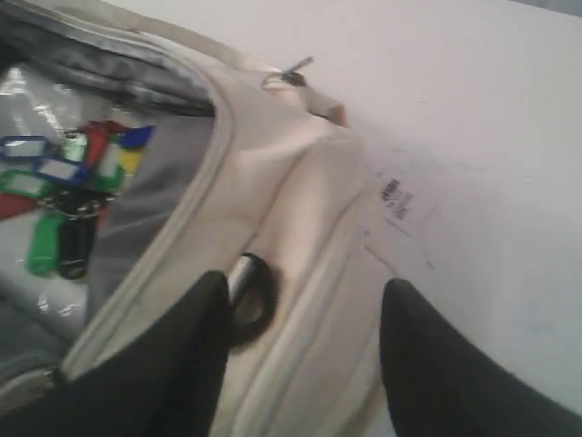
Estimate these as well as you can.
The off-center distance of the bag @ (251, 188) from the gripper centerline is 2.9 centimeters left.
Straight-line range from the fingertips to the black tag @ (75, 233): 29.9 centimeters.
Seen from the wrist camera, the green tag @ (41, 259) is offset from the fingertips by 19.4 centimeters left.
